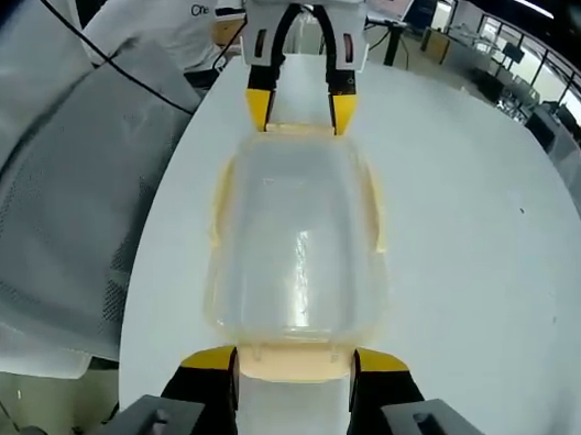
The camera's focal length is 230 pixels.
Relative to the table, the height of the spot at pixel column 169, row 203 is 0cm.
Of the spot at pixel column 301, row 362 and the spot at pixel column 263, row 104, the spot at pixel column 263, row 104 is higher.
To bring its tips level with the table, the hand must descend 6cm.
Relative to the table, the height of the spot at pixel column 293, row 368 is 7cm.
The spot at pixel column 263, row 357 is 7cm above the table.
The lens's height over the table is 20cm.
